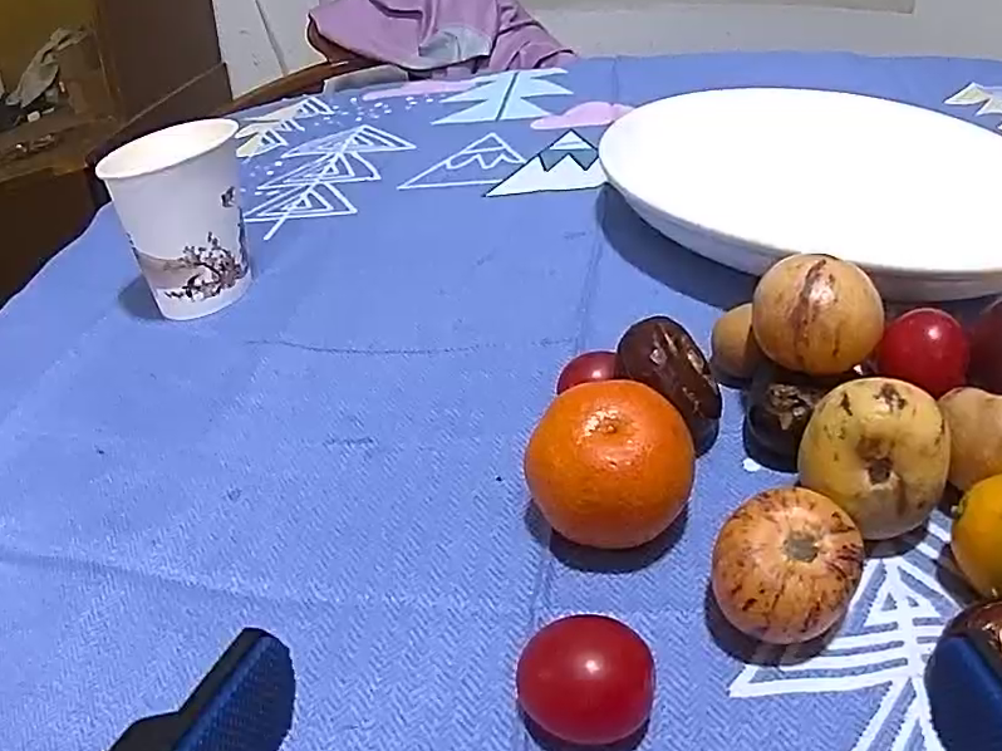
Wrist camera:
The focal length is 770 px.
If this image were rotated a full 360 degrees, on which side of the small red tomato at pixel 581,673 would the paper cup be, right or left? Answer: left
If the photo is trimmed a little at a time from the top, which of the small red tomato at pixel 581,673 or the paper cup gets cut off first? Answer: the paper cup
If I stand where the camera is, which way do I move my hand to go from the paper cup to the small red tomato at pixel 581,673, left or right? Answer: right
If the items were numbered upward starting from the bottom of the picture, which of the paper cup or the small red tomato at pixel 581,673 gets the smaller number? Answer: the small red tomato
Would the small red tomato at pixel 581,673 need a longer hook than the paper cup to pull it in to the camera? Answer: no
